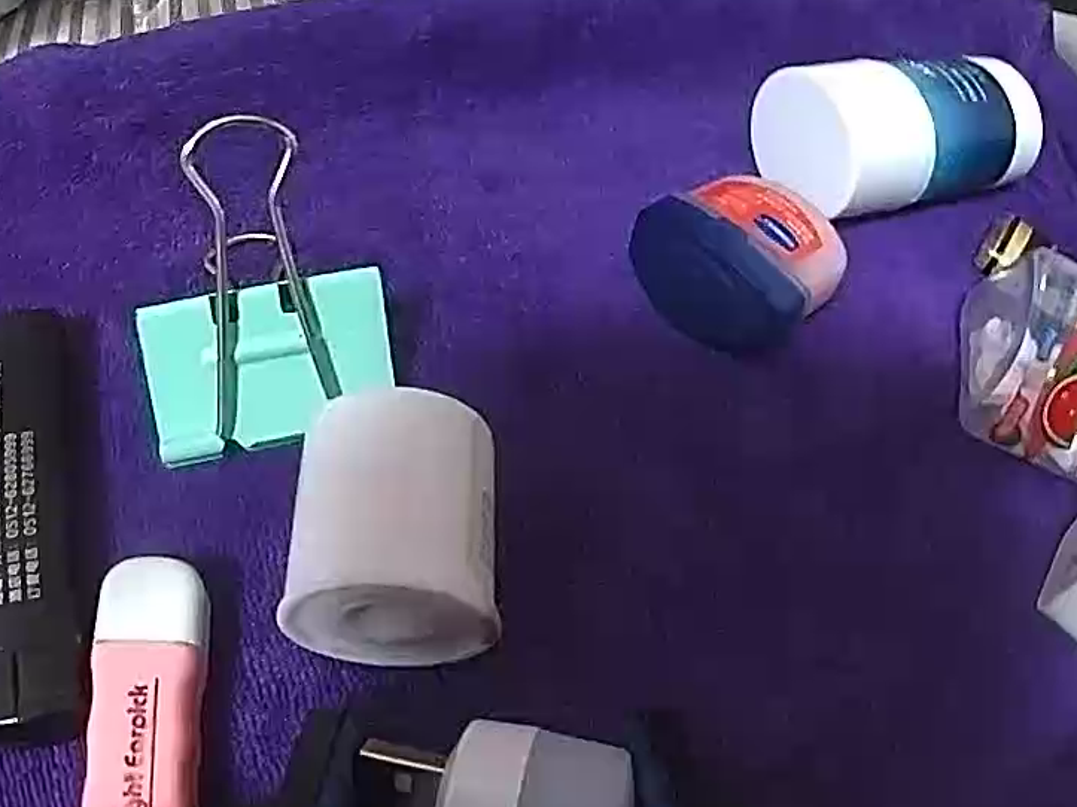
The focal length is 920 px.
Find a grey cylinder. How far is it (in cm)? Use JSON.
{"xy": [391, 529], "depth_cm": 11.6}
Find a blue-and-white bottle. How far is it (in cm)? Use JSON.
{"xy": [894, 134], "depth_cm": 17.1}
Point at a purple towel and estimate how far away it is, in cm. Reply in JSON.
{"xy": [656, 395], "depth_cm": 16.5}
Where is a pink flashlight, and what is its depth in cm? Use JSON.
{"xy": [142, 722], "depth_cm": 11.5}
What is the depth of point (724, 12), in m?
0.200
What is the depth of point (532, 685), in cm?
13.5
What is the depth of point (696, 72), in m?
0.205
